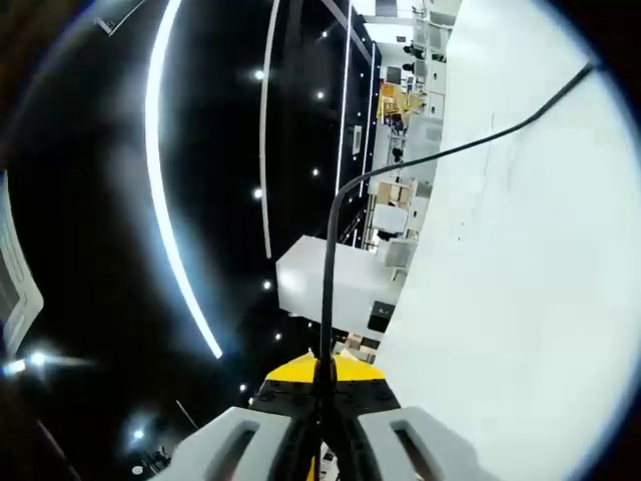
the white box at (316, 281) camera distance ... 310cm
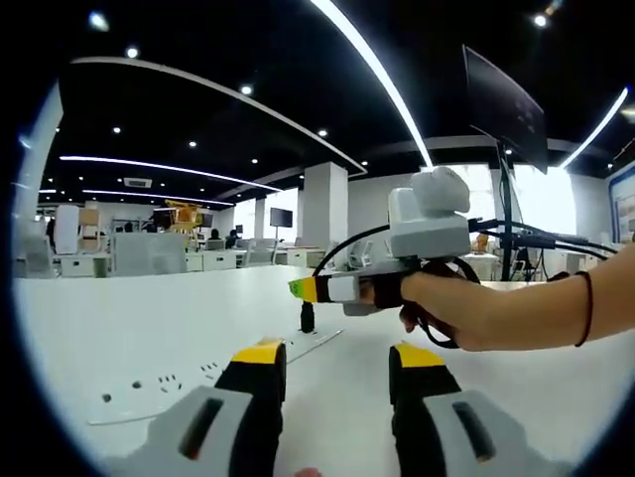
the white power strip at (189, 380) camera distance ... 11cm
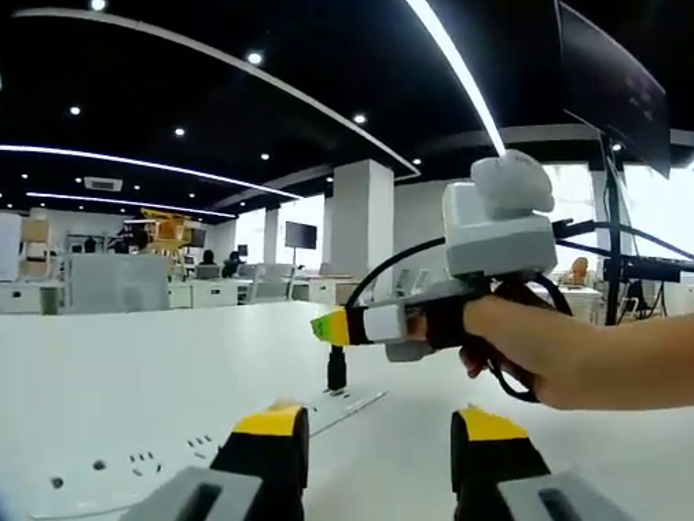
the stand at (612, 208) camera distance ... 50cm
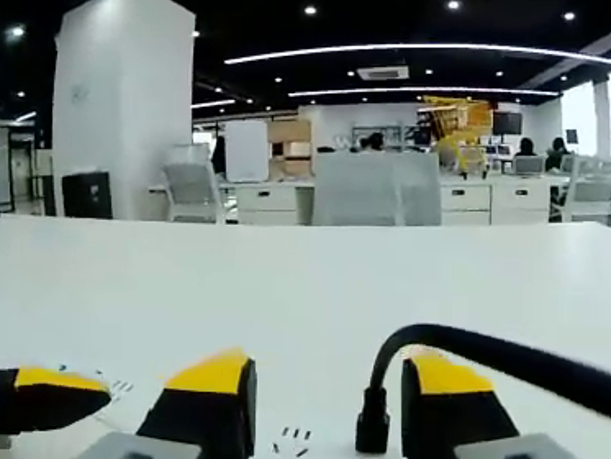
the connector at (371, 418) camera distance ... 15cm
